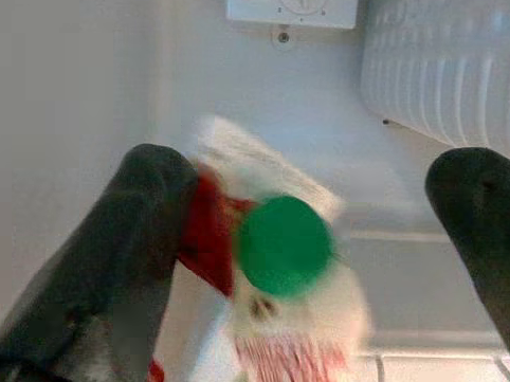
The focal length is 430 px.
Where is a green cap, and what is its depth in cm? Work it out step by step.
Position in the image: (284, 246)
Endpoints: (249, 214), (316, 280)
Size in the image = √((316 − 249)² + (280 − 214)²) = 94 px
Actual size ≈ 2.2 cm
Depth = focal length × actual size / size in the image = 430 × 2.2 / 94 = 10.1 cm
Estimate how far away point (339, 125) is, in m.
0.315
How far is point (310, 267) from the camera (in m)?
0.098
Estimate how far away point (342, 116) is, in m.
0.314
